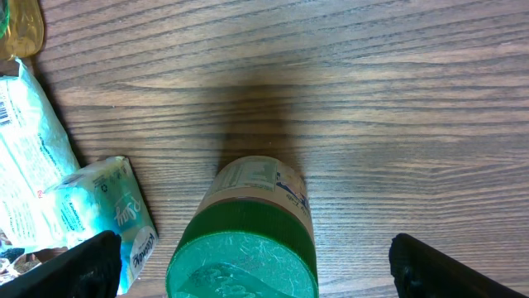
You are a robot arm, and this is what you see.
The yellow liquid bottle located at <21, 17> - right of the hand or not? no
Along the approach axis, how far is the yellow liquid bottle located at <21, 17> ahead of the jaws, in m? 0.094
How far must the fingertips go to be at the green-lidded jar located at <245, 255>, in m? 0.010
